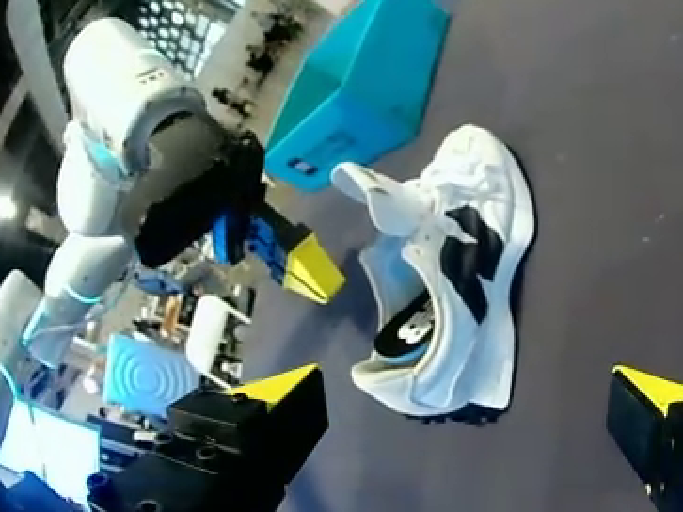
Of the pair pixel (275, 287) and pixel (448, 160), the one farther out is pixel (275, 287).
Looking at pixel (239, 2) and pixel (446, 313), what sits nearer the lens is pixel (446, 313).
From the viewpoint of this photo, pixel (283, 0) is 5.979 m away.
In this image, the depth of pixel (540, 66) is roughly 0.374 m.
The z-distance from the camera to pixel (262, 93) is 6.823 m.
